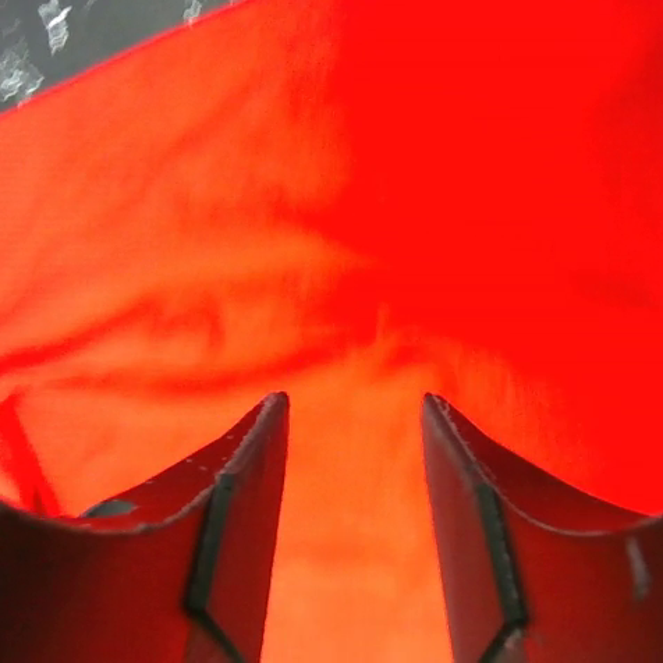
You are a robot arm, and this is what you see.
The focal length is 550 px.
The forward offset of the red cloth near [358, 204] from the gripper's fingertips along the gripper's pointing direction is 7 centimeters.
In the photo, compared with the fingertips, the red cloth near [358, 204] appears higher.
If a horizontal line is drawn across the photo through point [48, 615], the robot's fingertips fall above it.
